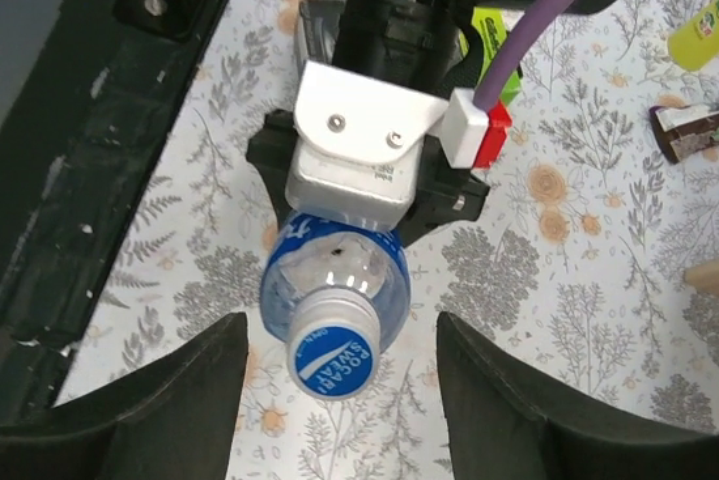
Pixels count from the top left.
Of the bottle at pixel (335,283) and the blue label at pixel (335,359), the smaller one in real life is the blue label.
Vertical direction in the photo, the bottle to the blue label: down.
